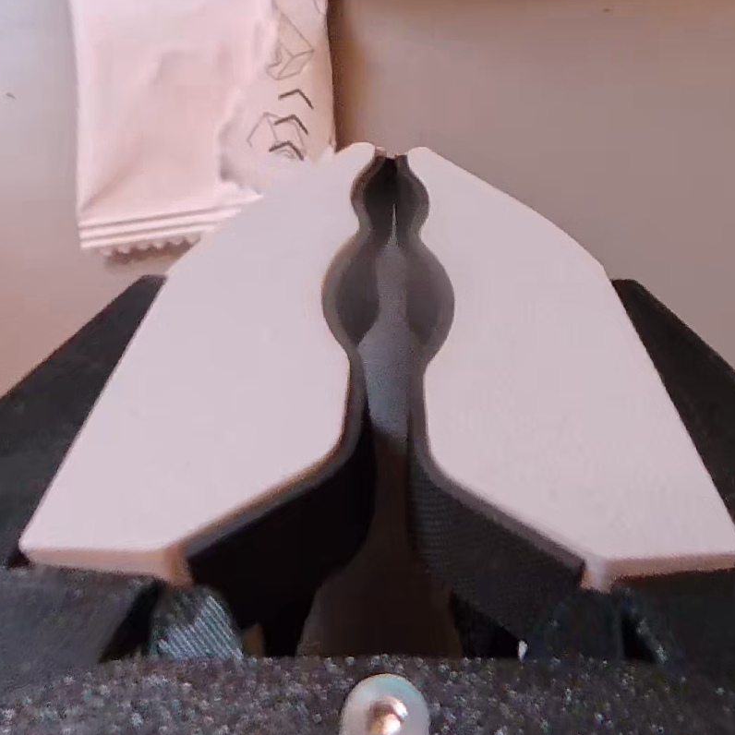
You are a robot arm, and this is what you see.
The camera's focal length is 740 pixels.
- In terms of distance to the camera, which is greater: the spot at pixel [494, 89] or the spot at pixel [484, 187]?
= spot at pixel [494, 89]
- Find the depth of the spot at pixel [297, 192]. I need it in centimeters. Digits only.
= 10.8
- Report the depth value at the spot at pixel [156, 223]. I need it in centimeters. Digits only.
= 14.7
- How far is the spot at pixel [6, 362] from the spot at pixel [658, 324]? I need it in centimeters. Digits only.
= 11.9
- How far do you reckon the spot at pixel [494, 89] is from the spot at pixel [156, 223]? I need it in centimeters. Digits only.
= 7.5
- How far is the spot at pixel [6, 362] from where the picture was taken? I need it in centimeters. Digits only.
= 14.8
